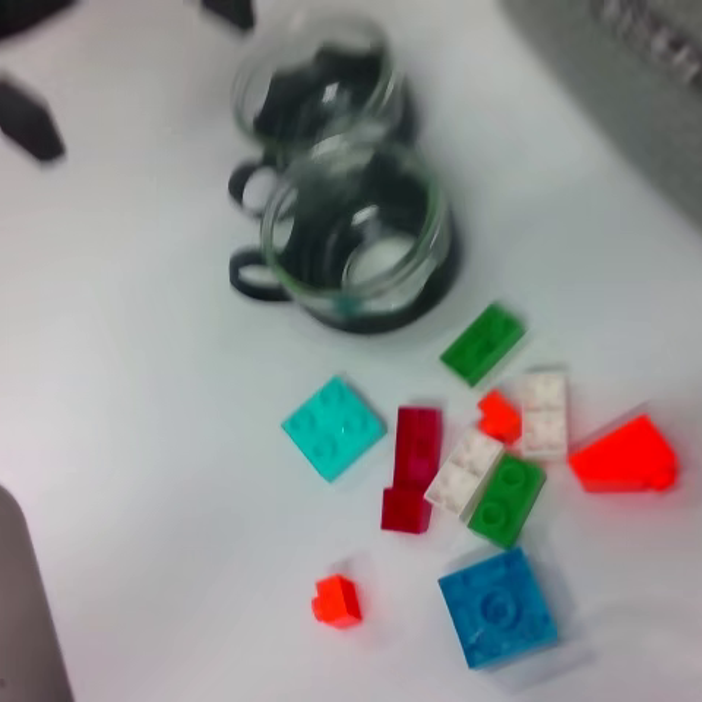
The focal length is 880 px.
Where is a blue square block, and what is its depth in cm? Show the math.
Location: (502, 617)
Endpoints: (482, 562), (515, 654)
Size in the image = sqrt((515 - 482)^2 + (654 - 562)^2) = 98 px
True size ≈ 3.1 cm
Distance = focal length * true size / size in the image = 880 * 3.1 / 98 = 27.8 cm
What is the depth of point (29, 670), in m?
0.959
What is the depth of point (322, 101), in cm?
42.0
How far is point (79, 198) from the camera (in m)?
0.475
